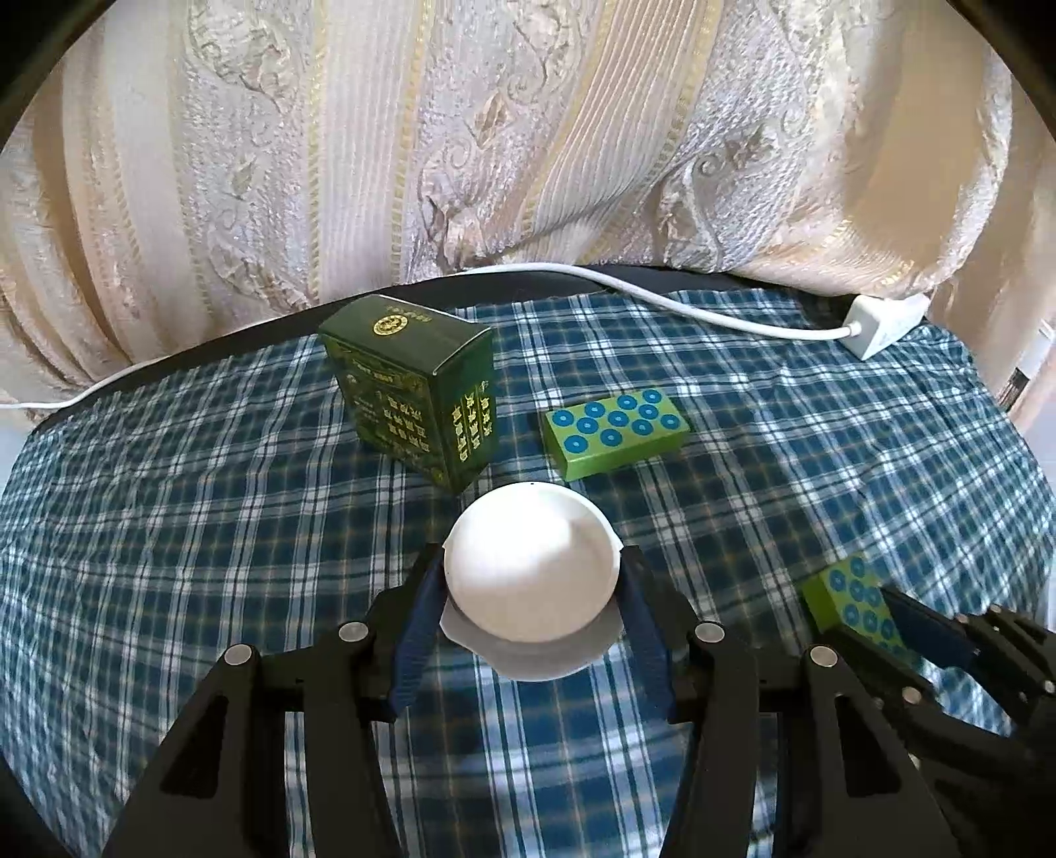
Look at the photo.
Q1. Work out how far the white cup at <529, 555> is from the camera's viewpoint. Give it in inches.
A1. Approx. 4.4 inches.

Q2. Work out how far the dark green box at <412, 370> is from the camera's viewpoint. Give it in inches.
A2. Approx. 4.8 inches.

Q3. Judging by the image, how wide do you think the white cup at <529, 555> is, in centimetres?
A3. Approx. 4.9 centimetres.

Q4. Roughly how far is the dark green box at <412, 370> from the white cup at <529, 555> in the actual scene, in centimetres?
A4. Approx. 6.6 centimetres.

